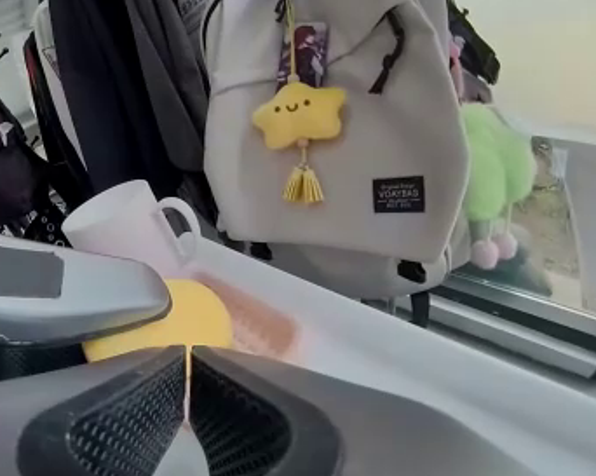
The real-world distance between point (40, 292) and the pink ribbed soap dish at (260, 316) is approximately 5 inches.
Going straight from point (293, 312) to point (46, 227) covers 36 inches.
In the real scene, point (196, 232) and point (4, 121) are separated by 30 inches, point to point.
